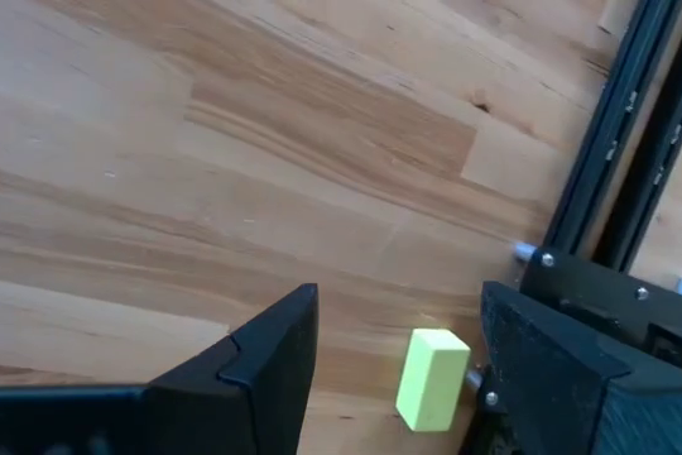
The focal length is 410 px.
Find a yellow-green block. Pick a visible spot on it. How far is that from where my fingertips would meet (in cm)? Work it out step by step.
Where the fingertips would meet: at (404, 298), depth ≈ 10.9 cm
Yellow-green block: at (437, 358), depth ≈ 26.6 cm
Forward = object depth - fingertip depth = 26.6 - 10.9 = 15.7 cm
Right of the fingertips ≈ 3.7 cm
Down from the fingertips ≈ 6.6 cm
Total distance = √(forward² + right² + down²) = √(15.7² + 3.7² + 6.6²) = 17.4 cm
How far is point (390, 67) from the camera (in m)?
0.25
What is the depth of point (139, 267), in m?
0.22
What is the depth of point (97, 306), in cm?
22.0
